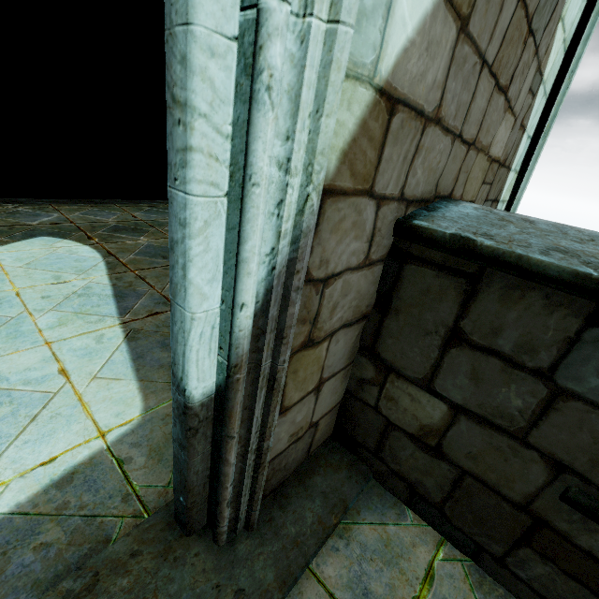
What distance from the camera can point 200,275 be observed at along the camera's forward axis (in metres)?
0.88

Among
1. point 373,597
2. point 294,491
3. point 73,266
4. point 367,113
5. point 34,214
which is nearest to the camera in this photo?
point 367,113

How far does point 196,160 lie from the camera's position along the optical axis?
2.41ft

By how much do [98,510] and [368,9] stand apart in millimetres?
2361

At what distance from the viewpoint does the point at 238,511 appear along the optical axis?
145 cm

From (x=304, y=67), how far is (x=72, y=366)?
108 inches

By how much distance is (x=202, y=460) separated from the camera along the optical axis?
1287mm

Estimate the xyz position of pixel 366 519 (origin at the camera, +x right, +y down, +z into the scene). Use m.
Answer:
(0.39, 1.29, 1.75)

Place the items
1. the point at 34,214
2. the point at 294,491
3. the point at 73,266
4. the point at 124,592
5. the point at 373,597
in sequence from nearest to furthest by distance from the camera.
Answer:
the point at 124,592, the point at 373,597, the point at 294,491, the point at 73,266, the point at 34,214

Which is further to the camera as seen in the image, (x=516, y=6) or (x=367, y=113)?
(x=516, y=6)

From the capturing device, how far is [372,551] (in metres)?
1.61

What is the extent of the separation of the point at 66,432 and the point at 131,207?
6451 mm

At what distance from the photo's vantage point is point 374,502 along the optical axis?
6.09ft

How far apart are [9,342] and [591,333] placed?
3806mm

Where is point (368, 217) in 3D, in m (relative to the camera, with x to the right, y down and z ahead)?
(0.29, -0.34, 1.25)

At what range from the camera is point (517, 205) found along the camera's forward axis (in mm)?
3805

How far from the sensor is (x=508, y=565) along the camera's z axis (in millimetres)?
1522

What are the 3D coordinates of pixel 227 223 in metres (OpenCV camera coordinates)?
(-0.21, -0.22, 0.86)

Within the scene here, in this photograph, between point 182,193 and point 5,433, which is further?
point 5,433

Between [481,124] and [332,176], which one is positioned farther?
[481,124]

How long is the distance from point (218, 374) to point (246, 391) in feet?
0.40

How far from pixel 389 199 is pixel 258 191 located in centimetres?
78

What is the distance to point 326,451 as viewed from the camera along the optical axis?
2.05 meters
